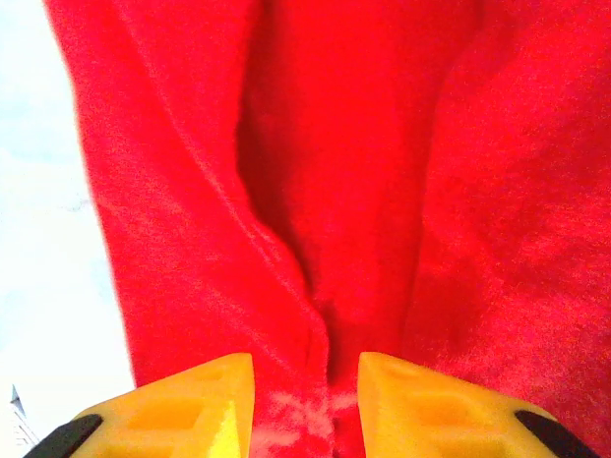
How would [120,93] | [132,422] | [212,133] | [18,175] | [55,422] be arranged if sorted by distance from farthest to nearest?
1. [55,422]
2. [18,175]
3. [120,93]
4. [212,133]
5. [132,422]

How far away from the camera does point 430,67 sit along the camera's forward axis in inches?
3.03

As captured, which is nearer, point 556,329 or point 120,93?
point 556,329

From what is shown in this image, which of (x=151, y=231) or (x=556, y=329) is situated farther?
(x=151, y=231)

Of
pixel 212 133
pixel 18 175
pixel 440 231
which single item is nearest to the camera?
pixel 440 231

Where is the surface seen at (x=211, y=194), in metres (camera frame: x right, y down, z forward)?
(-0.032, -0.012, 0.131)

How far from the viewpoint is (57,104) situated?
7.61 inches

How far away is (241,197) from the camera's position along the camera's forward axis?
0.113 meters

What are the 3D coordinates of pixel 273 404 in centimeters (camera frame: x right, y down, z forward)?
(-1.1, 6.1, 13.4)

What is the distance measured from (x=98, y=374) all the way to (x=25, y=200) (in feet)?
0.449

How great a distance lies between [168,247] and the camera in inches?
5.83

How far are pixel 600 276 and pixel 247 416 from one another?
75 mm

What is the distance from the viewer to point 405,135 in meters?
0.084

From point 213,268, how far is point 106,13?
0.310 feet

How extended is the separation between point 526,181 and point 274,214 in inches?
2.57

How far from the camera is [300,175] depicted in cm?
10.6

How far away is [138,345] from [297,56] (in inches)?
5.84

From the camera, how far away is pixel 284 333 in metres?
0.125

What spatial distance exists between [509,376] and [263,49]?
9.7cm

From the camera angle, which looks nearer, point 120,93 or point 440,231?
point 440,231

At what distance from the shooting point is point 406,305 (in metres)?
0.099

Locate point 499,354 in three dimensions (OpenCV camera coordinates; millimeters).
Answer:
(42, 27, 84)

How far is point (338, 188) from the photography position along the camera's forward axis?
0.326ft
